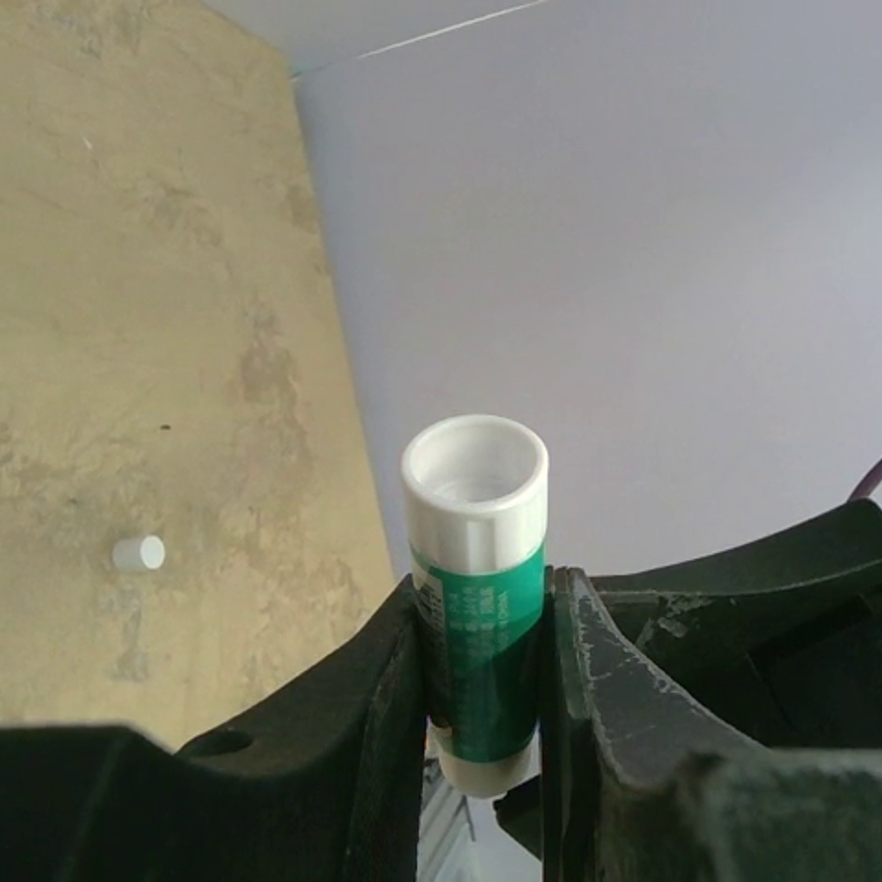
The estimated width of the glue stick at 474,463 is 17 millimeters.
